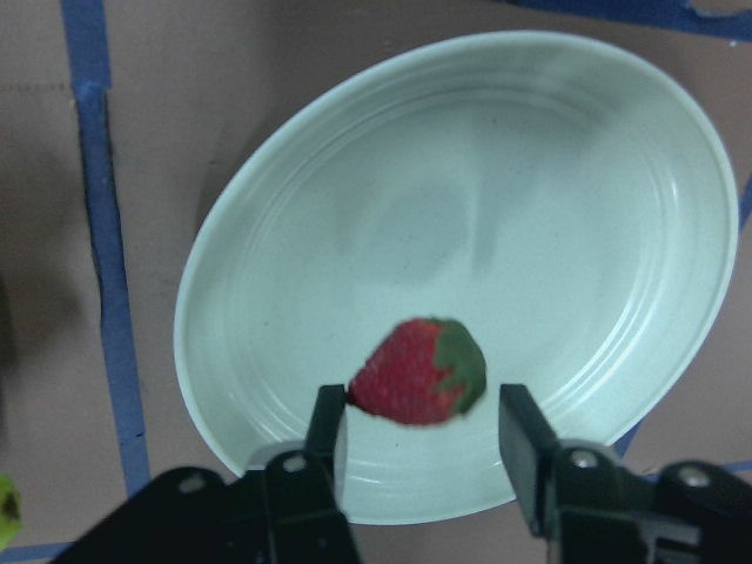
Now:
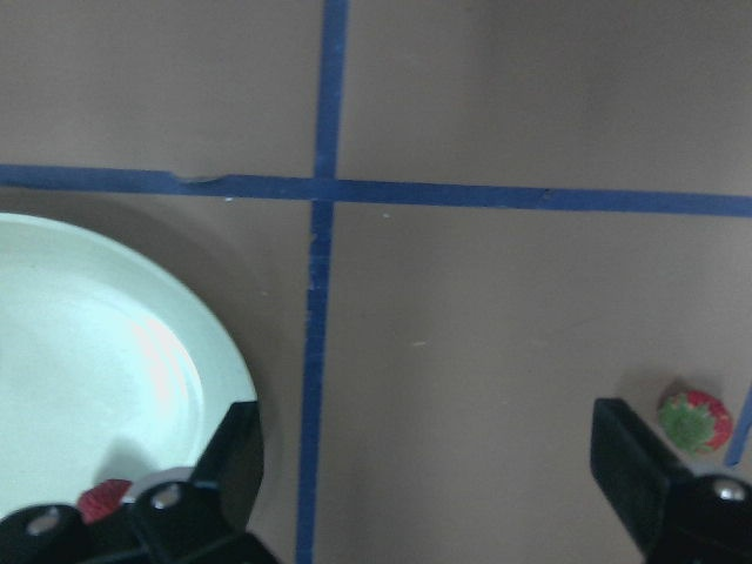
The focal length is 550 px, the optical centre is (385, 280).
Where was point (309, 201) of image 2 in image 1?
out of view
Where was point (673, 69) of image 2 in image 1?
out of view
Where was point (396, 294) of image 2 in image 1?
out of view
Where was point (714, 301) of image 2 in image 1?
out of view
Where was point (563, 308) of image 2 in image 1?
out of view
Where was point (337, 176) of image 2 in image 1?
out of view
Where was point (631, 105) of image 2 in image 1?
out of view
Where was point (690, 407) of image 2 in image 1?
out of view
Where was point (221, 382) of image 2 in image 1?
[604, 271]
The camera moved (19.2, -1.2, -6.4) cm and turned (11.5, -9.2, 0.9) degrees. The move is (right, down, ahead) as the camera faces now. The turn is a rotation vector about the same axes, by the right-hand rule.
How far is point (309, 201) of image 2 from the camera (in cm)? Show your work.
Match in image 1: out of view, so can't triangulate
Estimated depth ≈ 23.8 cm
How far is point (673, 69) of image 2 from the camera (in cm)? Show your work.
Match in image 1: out of view, so can't triangulate
Estimated depth ≈ 23.4 cm
